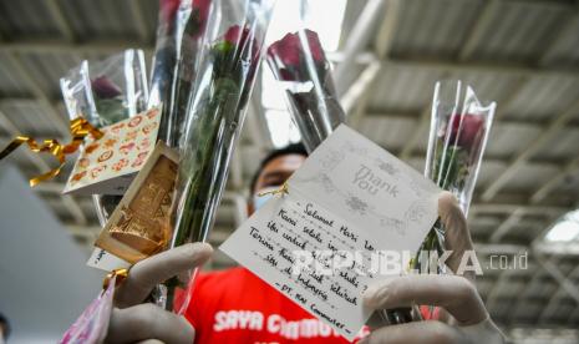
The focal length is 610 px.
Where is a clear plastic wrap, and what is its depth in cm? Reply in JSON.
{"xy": [452, 158], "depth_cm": 70.9}
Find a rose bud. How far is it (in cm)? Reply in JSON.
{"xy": [466, 130], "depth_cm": 72.2}
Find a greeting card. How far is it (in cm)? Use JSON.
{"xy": [339, 229], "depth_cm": 62.3}
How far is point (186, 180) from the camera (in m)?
0.641
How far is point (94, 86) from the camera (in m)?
0.736
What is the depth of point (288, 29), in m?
0.717
